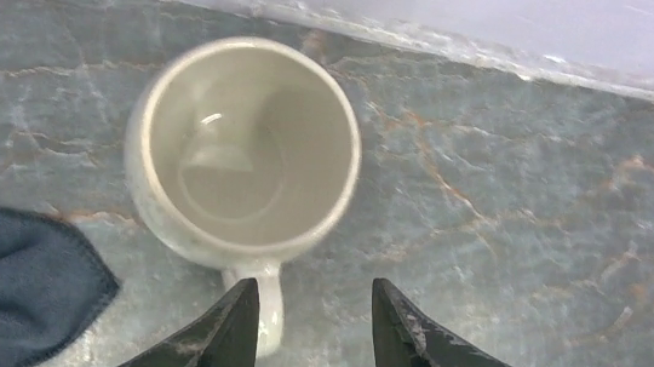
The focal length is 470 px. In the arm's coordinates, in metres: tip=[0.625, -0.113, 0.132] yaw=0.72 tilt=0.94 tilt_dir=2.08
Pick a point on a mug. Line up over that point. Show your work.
Mug: at (245, 152)
Going straight down, the gripper lands at: (260, 269)
Offset right in the image ≈ -0.008 m
Offset up in the image ≈ 0.062 m
Image right, in the arm's axes = (cos(yaw), sin(yaw)) = (cos(0.72), sin(0.72)) = (0.752, 0.659)
Image up, in the arm's axes = (-sin(yaw), cos(yaw)) = (-0.659, 0.752)
Move = offset right × image right + offset up × image up = -0.008 × (0.752, 0.659) + 0.062 × (-0.659, 0.752) = (-0.047, 0.041) m
Target = tip + move = (0.625, -0.113) + (-0.047, 0.041) = (0.578, -0.072) m
Distance to move = √((-0.047)² + 0.041²) = 0.062 m
Lined up before moving (within 0.02 m)? 0.062 ≥ 0.02, so no
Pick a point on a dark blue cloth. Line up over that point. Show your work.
Dark blue cloth: at (18, 282)
Going straight down, the gripper lands at: (260, 269)
Offset right in the image ≈ -0.112 m
Offset up in the image ≈ -0.004 m
Image right, in the arm's axes = (cos(yaw), sin(yaw)) = (cos(0.72), sin(0.72)) = (0.752, 0.659)
Image up, in the arm's axes = (-sin(yaw), cos(yaw)) = (-0.659, 0.752)
Move = offset right × image right + offset up × image up = -0.112 × (0.752, 0.659) + (-0.004) × (-0.659, 0.752) = (-0.082, -0.077) m
Target = tip + move = (0.625, -0.113) + (-0.082, -0.077) = (0.543, -0.190) m
Distance to move = √((-0.082)² + (-0.077)²) = 0.112 m
Lined up before moving (within 0.02 m)? 0.112 ≥ 0.02, so no
